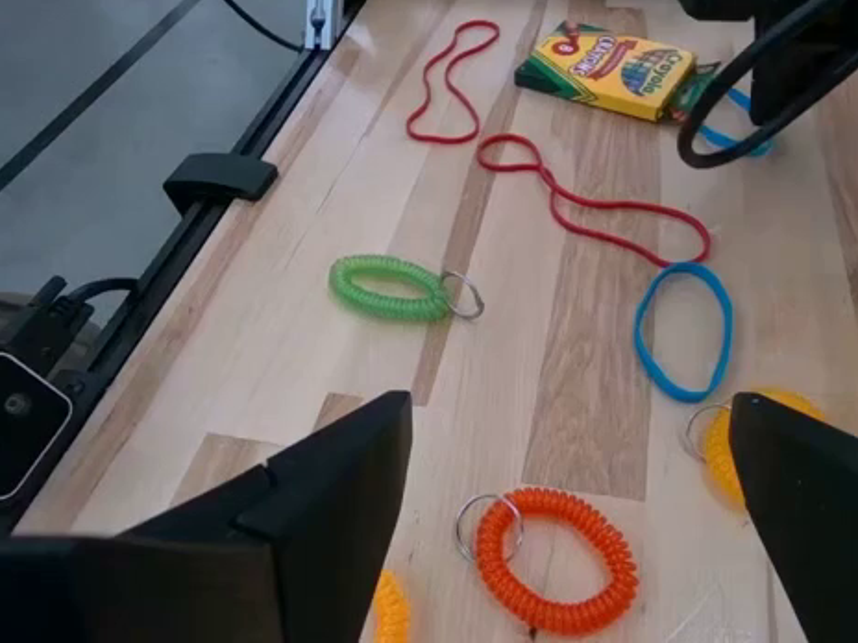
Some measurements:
Q: Compute the real length of the green coil seen at [426, 309].
(1) 5.8 centimetres
(2) 3.2 centimetres
A: (1) 5.8 centimetres
Q: Next: the green coil seen at [426, 309] or the orange coil seen at [598, 612], which is closer to the camera?
(1) the orange coil
(2) the green coil
A: (1) the orange coil
Q: From the camera's point of view, is the yellow-and-green crayon box or the yellow coil seen at [392, 612] farther away?
(1) the yellow-and-green crayon box
(2) the yellow coil
A: (1) the yellow-and-green crayon box
